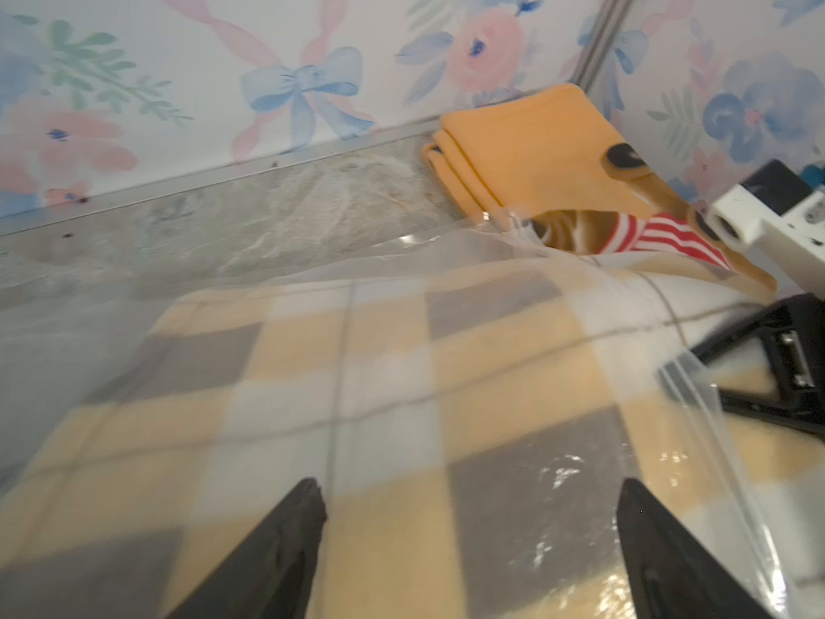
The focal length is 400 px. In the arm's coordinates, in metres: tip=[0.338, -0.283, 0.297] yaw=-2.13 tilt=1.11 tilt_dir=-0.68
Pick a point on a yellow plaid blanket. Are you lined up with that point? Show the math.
Yellow plaid blanket: at (466, 399)
Where the gripper would land if lowered straight down: (423, 531)
Gap right in the image ≈ 0.021 m
Gap up in the image ≈ 0.058 m
Image right, in the arm's axes = (cos(yaw), sin(yaw)) = (cos(-2.13), sin(-2.13)) = (-0.531, -0.848)
Image up, in the arm's axes = (-sin(yaw), cos(yaw)) = (0.848, -0.531)
Move = gap right × image right + gap up × image up = 0.021 × (-0.531, -0.848) + 0.058 × (0.848, -0.531) = (0.038, -0.049) m
Target = tip + move = (0.338, -0.283) + (0.038, -0.049) = (0.376, -0.332) m
Distance to move = √(0.038² + (-0.049)²) = 0.062 m
Lined up (within 0.02 m)? 0.062 ≥ 0.02, so no
